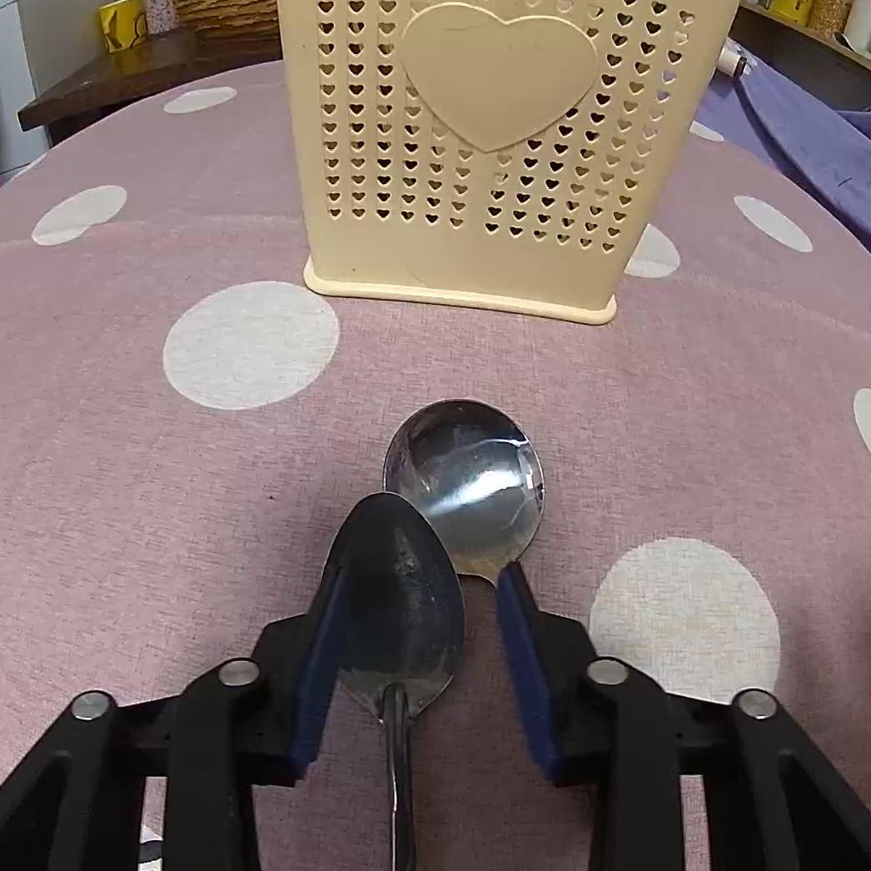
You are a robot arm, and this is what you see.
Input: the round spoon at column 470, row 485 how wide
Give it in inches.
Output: 1.9 inches, roughly.
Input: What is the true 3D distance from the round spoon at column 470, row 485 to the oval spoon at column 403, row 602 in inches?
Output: The distance is about 1.4 inches.
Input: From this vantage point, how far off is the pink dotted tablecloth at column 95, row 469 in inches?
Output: Maybe 5.9 inches.
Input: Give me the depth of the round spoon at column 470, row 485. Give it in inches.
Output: The depth is 5.2 inches.
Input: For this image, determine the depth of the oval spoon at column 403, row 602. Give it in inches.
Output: Roughly 4.6 inches.
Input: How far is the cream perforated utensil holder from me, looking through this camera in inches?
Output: Approximately 5.5 inches.
